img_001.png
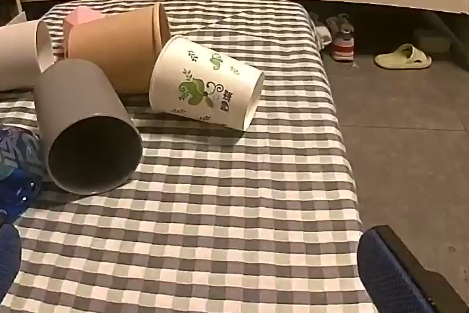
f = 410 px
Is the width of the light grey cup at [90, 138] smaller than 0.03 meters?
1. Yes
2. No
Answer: 2
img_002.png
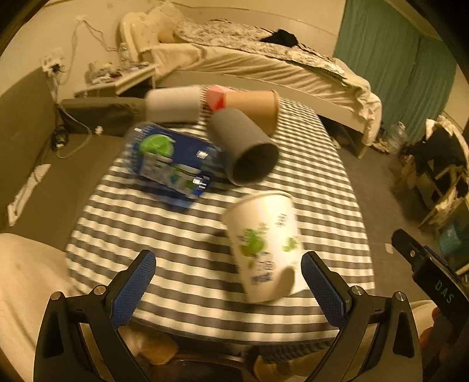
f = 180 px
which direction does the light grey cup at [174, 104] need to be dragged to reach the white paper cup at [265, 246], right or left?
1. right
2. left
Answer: 1
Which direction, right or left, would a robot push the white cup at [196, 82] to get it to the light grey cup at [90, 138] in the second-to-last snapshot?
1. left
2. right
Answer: 1
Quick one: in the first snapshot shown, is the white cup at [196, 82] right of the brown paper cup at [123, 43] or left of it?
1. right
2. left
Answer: 1
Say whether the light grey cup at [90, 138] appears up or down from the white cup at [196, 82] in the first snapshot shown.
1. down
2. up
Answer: 1
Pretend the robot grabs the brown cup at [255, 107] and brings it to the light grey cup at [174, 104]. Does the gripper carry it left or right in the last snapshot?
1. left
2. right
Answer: 1
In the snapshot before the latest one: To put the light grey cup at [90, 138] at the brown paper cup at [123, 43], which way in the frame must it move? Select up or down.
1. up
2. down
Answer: 1
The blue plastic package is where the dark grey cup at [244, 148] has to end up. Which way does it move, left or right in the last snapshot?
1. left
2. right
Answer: 1
